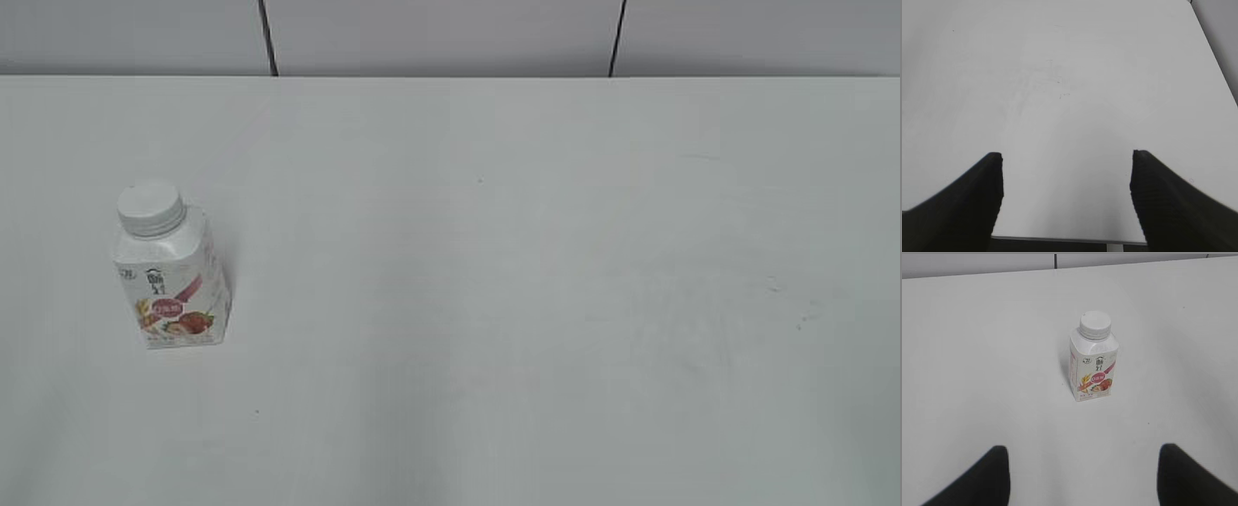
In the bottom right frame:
Looking down from my wrist, is the bottle at (1092, 369) off to my left? (yes/no)
No.
How far forward, along the gripper's axis, is the bottle at (1092, 369) from the tips of the jaws? Give it in cm. Digits only.
24.3
